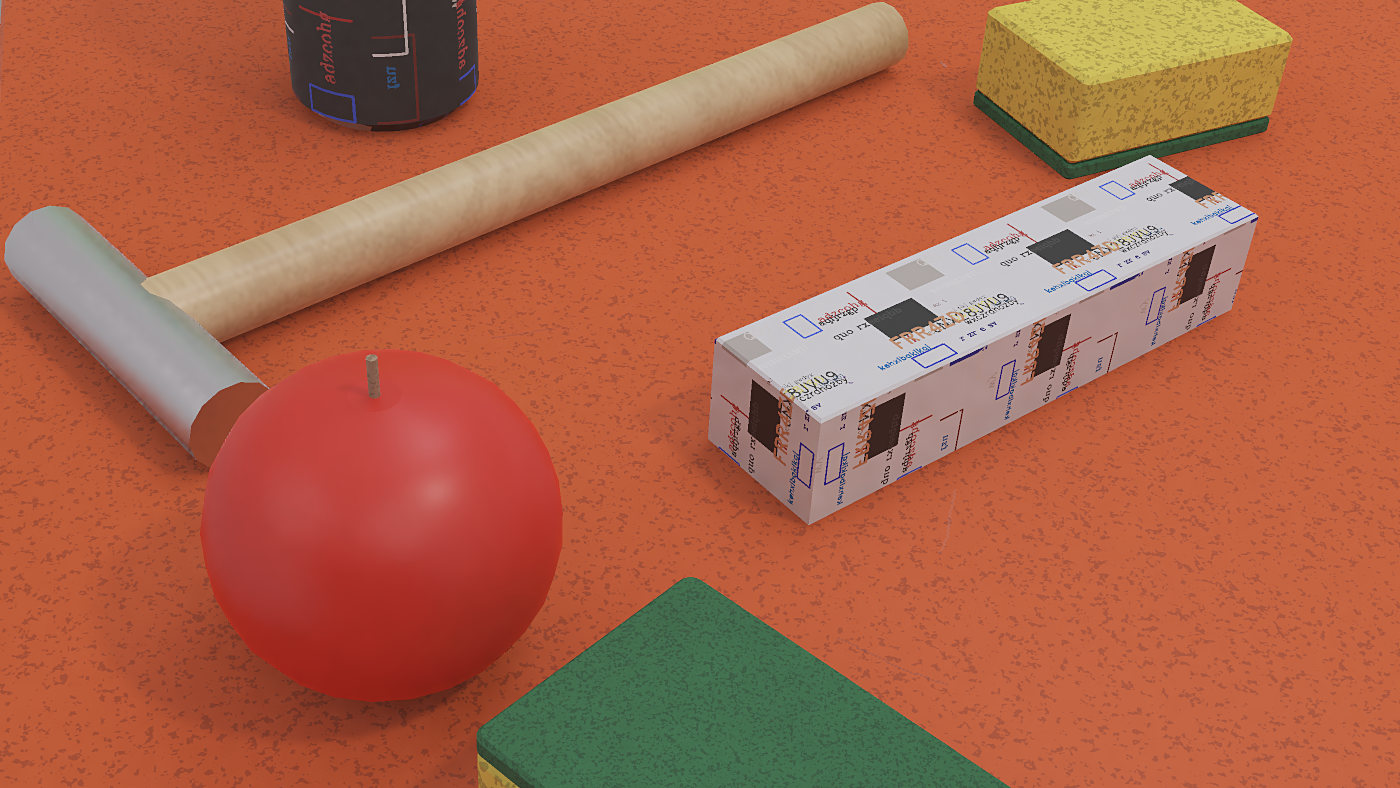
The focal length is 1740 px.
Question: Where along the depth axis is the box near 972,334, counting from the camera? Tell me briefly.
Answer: Roughly 0.48 m.

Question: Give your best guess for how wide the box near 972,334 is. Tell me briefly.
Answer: I'd say 0.06 m.

